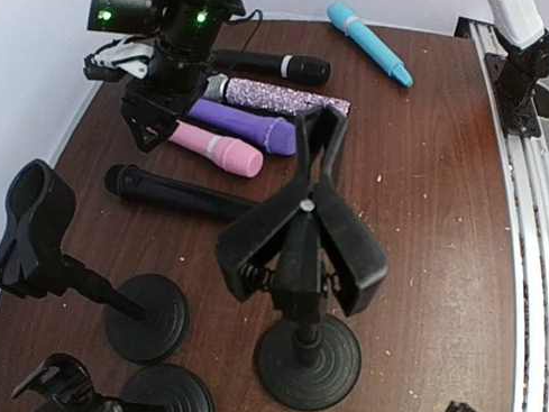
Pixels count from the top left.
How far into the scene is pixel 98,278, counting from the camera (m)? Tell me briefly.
It's about 0.306 meters away.
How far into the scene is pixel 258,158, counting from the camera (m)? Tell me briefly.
It's about 0.480 meters away.
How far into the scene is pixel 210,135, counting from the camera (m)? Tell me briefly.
It's about 0.504 meters away.
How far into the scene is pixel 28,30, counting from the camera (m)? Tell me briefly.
It's about 0.492 meters away.
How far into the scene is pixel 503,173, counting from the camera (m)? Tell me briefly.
It's about 0.468 meters away.
